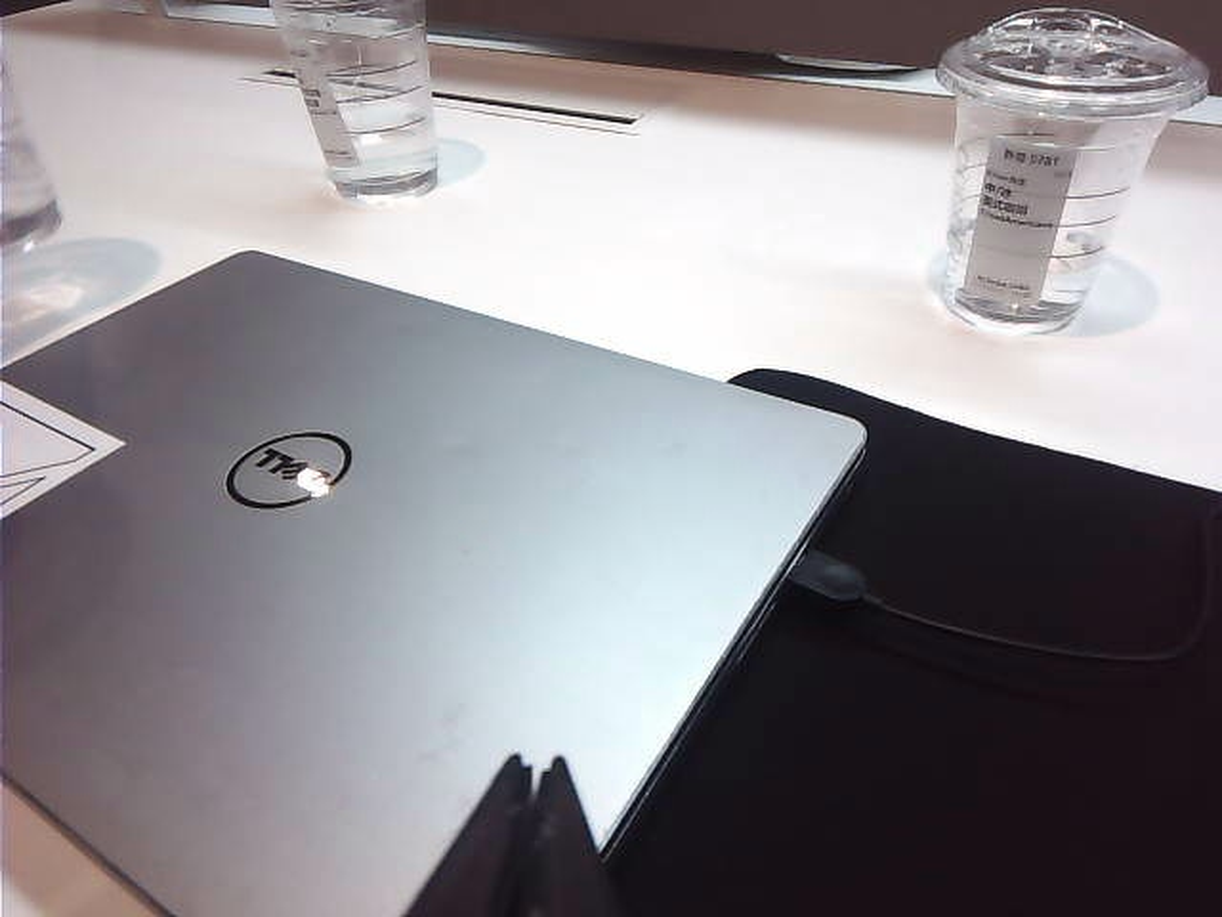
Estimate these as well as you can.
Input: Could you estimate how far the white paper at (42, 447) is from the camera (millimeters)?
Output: around 312 millimetres
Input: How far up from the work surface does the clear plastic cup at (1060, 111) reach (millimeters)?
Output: around 115 millimetres
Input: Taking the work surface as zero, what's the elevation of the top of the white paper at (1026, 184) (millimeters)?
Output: around 82 millimetres
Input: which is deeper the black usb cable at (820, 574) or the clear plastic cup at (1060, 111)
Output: the clear plastic cup
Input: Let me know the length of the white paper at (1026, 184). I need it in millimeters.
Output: around 68 millimetres
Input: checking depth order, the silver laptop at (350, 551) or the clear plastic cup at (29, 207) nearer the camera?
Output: the silver laptop
